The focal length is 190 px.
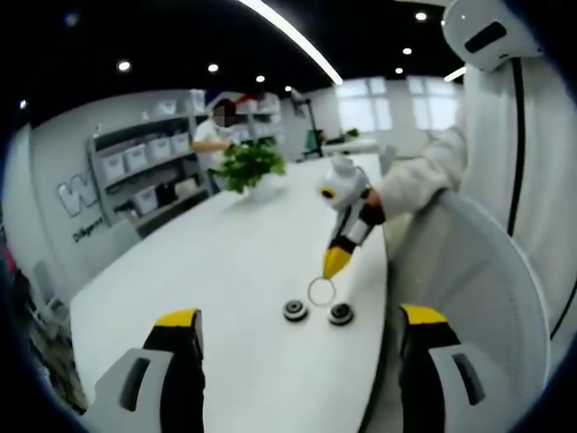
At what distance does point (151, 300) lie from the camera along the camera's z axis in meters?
0.39

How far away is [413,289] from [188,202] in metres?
3.06

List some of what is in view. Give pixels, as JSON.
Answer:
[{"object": "ring", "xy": [322, 291]}]

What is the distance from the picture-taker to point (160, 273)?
510 mm

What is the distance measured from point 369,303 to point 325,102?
18.444ft

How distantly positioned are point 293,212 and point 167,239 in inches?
24.79

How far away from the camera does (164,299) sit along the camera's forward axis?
0.39m

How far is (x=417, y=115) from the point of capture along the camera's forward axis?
3.74 metres

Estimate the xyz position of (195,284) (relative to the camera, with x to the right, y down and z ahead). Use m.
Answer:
(-0.267, 0.166, 0.438)

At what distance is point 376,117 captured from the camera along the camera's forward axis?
4.27 metres

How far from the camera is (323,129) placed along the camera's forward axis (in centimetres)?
495.5

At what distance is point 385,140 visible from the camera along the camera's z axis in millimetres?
4442

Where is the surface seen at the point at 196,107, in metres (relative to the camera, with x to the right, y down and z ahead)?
(-1.461, -1.664, 2.153)

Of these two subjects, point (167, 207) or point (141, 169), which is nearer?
point (141, 169)

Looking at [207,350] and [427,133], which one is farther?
[427,133]

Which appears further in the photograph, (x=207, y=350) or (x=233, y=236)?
(x=233, y=236)

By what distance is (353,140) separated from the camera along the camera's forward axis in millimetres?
3820

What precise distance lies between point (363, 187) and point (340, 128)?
206.83 inches
